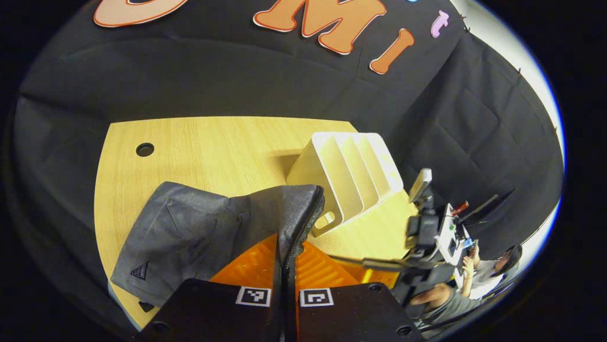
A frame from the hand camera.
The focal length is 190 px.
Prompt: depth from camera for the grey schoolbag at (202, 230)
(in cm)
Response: 32.8 centimeters

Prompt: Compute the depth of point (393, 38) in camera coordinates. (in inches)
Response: 19.8 inches

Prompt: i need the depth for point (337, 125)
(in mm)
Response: 967 millimeters

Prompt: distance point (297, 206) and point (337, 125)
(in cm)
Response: 90.0 centimeters

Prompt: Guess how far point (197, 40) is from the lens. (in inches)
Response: 11.5 inches

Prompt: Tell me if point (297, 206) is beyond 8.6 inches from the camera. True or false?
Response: false

